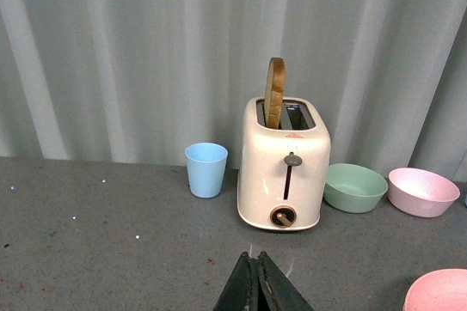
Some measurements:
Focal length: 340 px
Q: If the robot shifts sideways to the camera's left, does it go toward or away from the pink plate at column 448, row 307?
Options: away from | toward
A: away from
Q: Does the right side of the frame lie nearer to the pink plate at column 448, row 307 than the left side does?
Options: no | yes
A: yes
